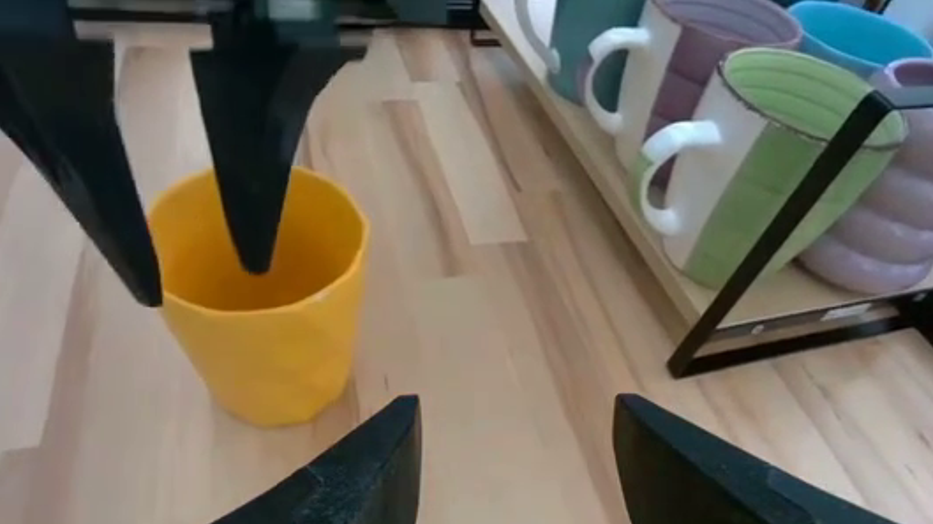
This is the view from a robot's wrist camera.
If a cloth were dragged sideways across the view toward the left, which would be the final one it met, the yellow mug at (265, 325) or the green mug at (782, 92)?
=> The yellow mug
In this photo, which edge of the green mug at (782, 92) faces toward the yellow mug at (265, 325): left or right?
=> Left
